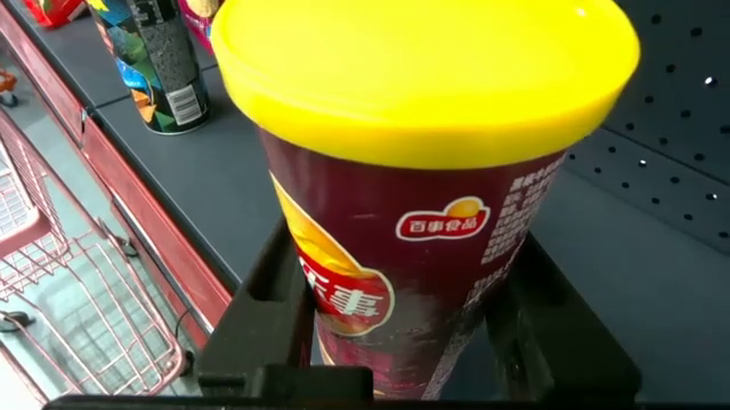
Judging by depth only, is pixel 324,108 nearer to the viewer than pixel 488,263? Yes.
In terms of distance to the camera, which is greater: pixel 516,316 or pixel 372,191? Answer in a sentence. It's pixel 516,316.
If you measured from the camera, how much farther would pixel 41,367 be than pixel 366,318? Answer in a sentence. Pixel 41,367 is 101.4 centimetres farther back.
